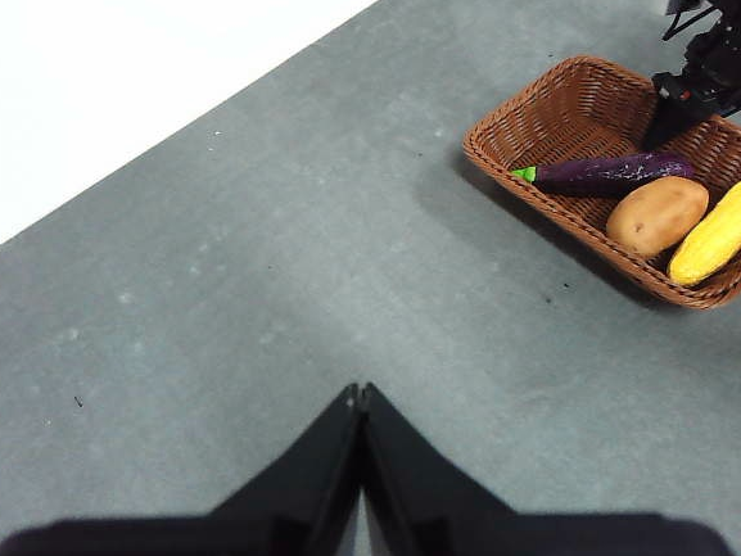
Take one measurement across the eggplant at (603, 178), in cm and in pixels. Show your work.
Physical span ~ 3.8 cm
Edges: (601, 158), (605, 197)
Apparent span = sqrt((605 - 601)**2 + (197 - 158)**2) = 39 px
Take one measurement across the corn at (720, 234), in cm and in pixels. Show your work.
Physical span ~ 3.7 cm
Edges: (705, 219), (737, 250)
Apparent span = sqrt((737 - 705)**2 + (250 - 219)**2) = 45 px
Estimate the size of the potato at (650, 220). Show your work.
Physical span ~ 8.5 cm
Edges: (625, 246), (692, 179)
Apparent span = sqrt((692 - 625)**2 + (246 - 179)**2) = 95 px
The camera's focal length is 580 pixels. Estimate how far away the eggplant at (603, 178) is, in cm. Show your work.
Distance from the camera = focal length * physical span / apparent span = 580 * 3.8 / 39 = 56.5 cm
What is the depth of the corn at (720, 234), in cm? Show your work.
Distance from the camera = focal length * physical span / apparent span = 580 * 3.7 / 45 = 47.7 cm
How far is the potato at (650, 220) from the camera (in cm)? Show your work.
Distance from the camera = focal length * physical span / apparent span = 580 * 8.5 / 95 = 51.9 cm
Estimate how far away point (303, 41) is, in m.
0.859
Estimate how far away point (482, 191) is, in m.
0.651
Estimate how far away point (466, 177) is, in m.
0.666
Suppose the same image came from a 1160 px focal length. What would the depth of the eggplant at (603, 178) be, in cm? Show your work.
Distance from the camera = focal length * physical span / apparent span = 1160 * 3.8 / 39 = 113.0 cm
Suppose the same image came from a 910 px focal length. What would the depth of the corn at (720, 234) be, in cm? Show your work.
Distance from the camera = focal length * physical span / apparent span = 910 * 3.7 / 45 = 74.8 cm
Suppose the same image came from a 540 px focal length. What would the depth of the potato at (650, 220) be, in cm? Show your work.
Distance from the camera = focal length * physical span / apparent span = 540 * 8.5 / 95 = 48.3 cm
